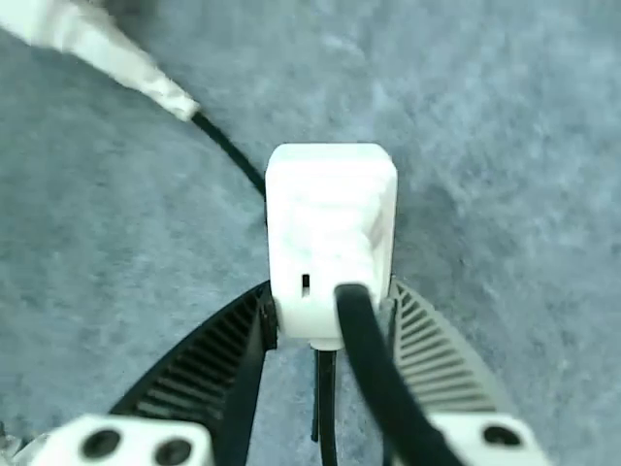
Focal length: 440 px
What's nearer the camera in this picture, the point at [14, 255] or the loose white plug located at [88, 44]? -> loose white plug located at [88, 44]
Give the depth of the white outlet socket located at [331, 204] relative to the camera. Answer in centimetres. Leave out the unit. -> 10.4
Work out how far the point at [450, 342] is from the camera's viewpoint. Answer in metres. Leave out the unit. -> 0.099
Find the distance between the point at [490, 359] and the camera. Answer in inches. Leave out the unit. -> 6.2
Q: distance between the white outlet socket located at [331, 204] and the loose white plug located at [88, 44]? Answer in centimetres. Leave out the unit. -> 8.0
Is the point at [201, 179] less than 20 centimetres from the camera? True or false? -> True
